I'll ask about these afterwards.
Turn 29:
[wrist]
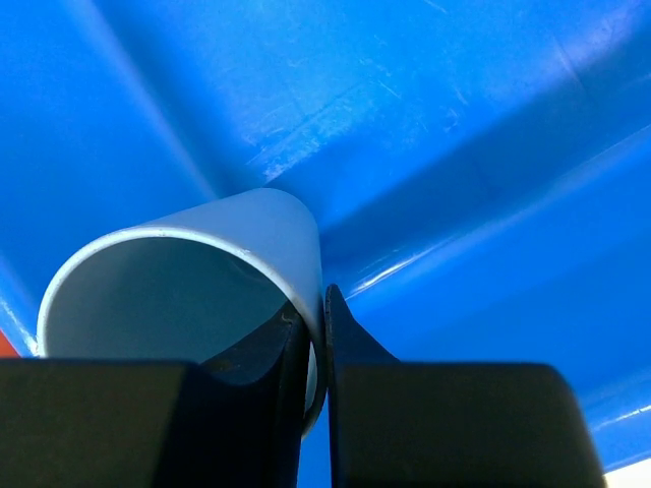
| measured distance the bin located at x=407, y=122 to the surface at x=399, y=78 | 2.5 cm. |
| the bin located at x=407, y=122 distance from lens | 23.6 cm. |
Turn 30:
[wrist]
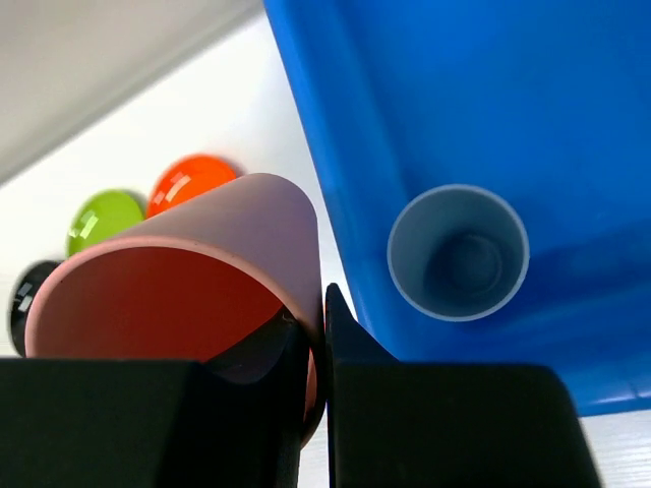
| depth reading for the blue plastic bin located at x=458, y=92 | 39.3 cm. |
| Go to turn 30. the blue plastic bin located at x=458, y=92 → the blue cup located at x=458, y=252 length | 16.0 cm. |
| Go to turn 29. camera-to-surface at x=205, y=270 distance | 19.7 cm. |
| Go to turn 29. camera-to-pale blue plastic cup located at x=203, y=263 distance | 19.7 cm. |
